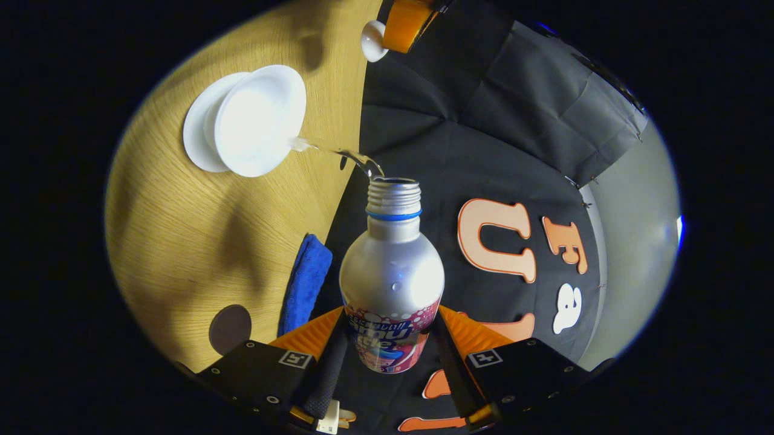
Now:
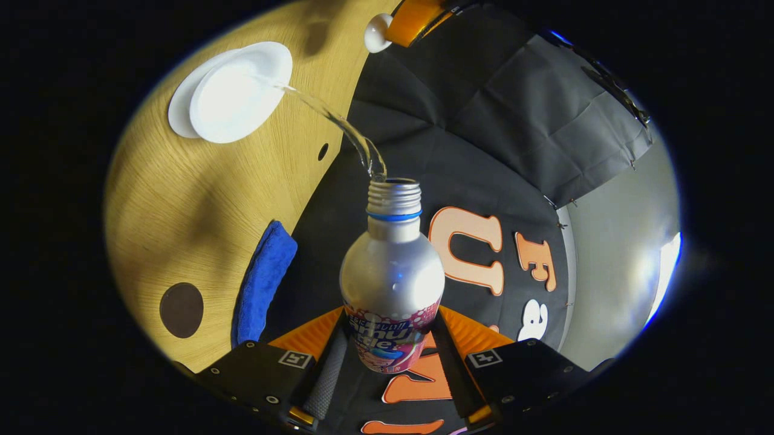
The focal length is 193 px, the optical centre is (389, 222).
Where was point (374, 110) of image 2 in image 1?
[385, 113]
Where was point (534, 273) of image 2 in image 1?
[565, 256]
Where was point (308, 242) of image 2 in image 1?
[342, 249]
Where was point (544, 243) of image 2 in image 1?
[572, 224]
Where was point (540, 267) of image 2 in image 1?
[570, 250]
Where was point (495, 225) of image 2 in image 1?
[521, 212]
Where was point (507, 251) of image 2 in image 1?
[536, 237]
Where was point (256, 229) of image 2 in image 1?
[292, 244]
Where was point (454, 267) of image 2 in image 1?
[486, 258]
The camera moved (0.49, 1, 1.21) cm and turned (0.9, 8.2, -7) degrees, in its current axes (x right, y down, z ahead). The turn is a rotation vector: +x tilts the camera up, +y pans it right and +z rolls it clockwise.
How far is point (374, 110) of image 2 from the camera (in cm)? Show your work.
Match in image 1: (385, 113)
Lens distortion: too large to triangulate
Depth ~ 57.4 cm
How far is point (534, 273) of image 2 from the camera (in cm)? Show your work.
Match in image 1: (565, 256)
Lens distortion: too large to triangulate
Depth ~ 57.7 cm
